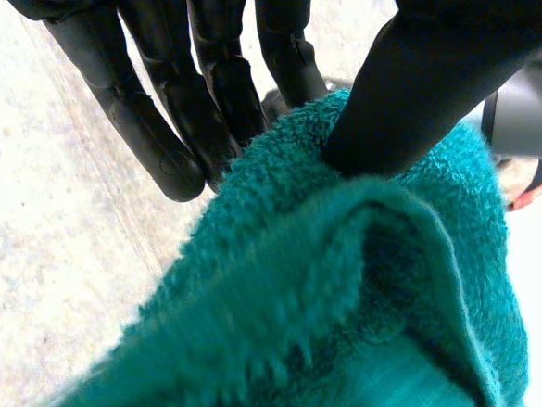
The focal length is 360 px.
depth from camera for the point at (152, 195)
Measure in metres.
0.698 m
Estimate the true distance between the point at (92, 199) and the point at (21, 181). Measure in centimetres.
10.8 cm
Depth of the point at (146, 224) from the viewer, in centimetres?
69.4 cm
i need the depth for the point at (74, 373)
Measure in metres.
0.628 m
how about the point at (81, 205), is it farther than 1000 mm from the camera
no
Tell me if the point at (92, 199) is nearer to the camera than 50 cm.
no
